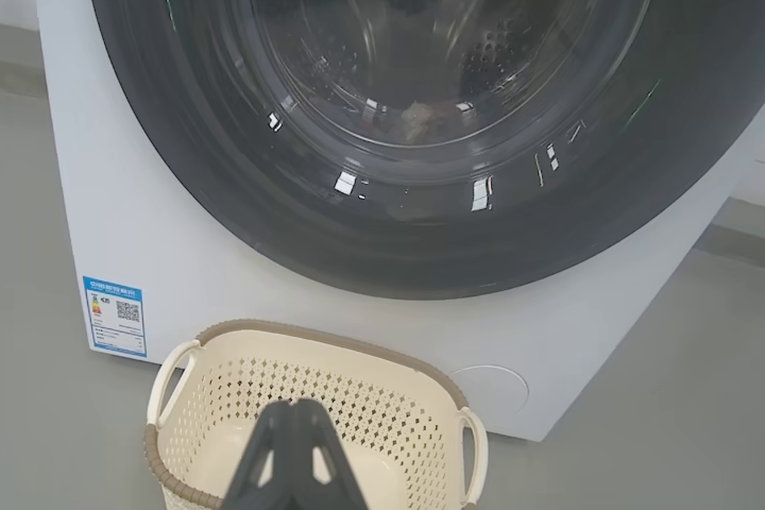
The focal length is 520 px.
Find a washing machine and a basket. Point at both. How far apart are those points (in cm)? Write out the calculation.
Washing machine: pixel (406, 143), depth ≈ 43.6 cm
Basket: pixel (254, 361), depth ≈ 55.0 cm
Gap across the image ≈ 23.7 cm
Depth gap = 55.0 - 43.6 = 11.4 cm
Distance = √(gap across the image² + depth gap²) = √(23.7² + 11.4²) = 26.3 cm
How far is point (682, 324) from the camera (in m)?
0.927
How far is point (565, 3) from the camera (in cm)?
35.9
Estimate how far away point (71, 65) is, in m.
0.403
